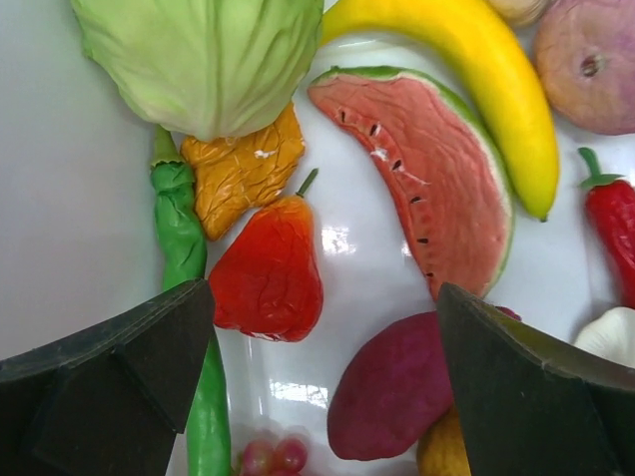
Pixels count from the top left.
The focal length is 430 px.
Give me the fingertip distance to the cabbage at (205, 57). Use mm. Roughly is fine.
94
How much approach distance remains between the fingertips and the white tub at (35, 256)? Use mm. Roughly is fine.
9
Relative to where the hand is now, is the white tub at (35, 256) left or right?
left
How far is the fingertip position from the banana at (455, 24)? Use mm. Roughly is fine.
150
